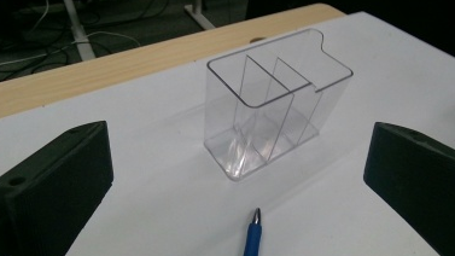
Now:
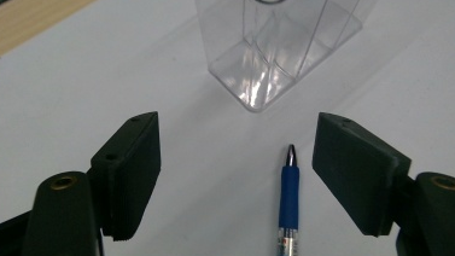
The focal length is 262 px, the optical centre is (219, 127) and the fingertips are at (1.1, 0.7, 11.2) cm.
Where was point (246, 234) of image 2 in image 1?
out of view
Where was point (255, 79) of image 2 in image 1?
[237, 156]
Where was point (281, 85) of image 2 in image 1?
[256, 164]
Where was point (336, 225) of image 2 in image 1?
out of view
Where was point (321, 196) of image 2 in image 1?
[276, 253]
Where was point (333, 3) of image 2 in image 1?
[299, 112]
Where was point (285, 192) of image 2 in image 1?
[249, 244]
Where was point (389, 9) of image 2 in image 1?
[339, 124]
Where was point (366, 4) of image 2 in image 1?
[319, 117]
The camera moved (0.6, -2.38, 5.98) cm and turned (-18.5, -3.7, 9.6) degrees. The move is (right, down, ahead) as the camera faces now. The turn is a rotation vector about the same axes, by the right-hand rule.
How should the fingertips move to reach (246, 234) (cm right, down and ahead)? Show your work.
In image 1: out of view, so can't triangulate
Estimated depth ≈ 15.9 cm
Right of the camera = (x - centre x) × depth / focal length = (246 - 219) × 15.9 / 262 = 1.6 cm
Down from the camera = (y - centre y) × depth / focal length = (234 - 127) × 15.9 / 262 = 6.5 cm
Offset = (right, down, depth) - fingertips = (1.6, 6.5, 15.9) - (1.1, 0.7, 11.2) = (0.5, 5.8, 4.7) cm
Would closing now pinch that exact spot? no
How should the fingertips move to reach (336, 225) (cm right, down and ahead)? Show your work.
In image 1: out of view, so can't triangulate
Estimated depth ≈ 15.7 cm
Right of the camera = (x - centre x) × depth / focal length = (336 - 219) × 15.7 / 262 = 7.0 cm
Down from the camera = (y - centre y) × depth / focal length = (225 - 127) × 15.7 / 262 = 5.9 cm
Offset = (right, down, depth) - fingertips = (7.0, 5.9, 15.7) - (1.1, 0.7, 11.2) = (5.9, 5.2, 4.5) cm
Would closing now pinch that exact spot? no
